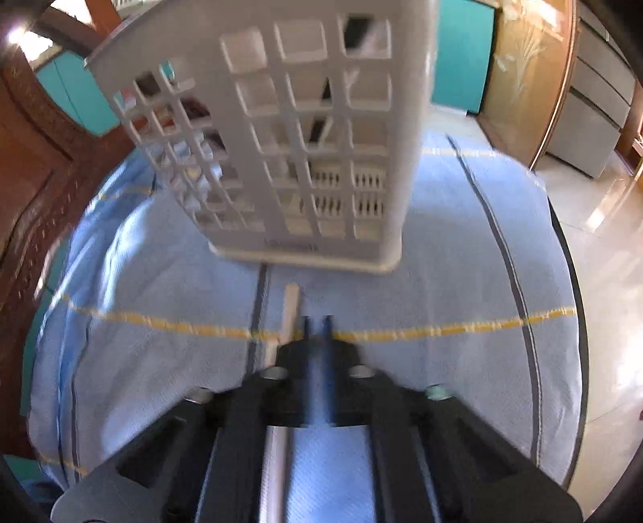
Quick sanity check: the pale chopstick near (285, 318) more than 20cm out from the camera? Yes or no?
=> no
Quick sanity check: the spot at pixel (180, 303) more than 30cm out from the camera? Yes or no?
=> no
Quick sanity check: the spot at pixel (283, 153) more than 21cm out from the camera? Yes or no?
=> no
